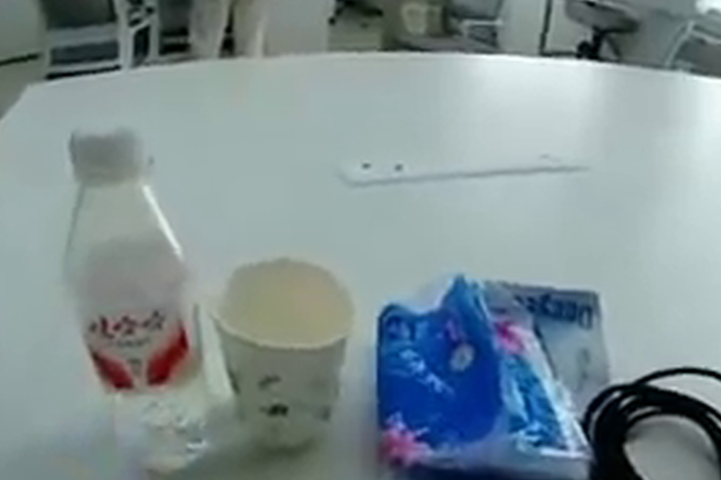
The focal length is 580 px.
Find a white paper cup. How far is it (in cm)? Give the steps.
Position in the image: (282, 315)
Endpoints: (259, 442), (296, 260)
Apparent span = √((296 - 259)² + (442 - 260)²) = 186 px
Physical span ≈ 9.5 cm
Distance = focal length · physical span / apparent span = 580 · 9.5 / 186 = 29.6 cm
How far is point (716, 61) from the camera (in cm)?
218.4
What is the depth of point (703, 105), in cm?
110.3
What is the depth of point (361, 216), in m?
0.504
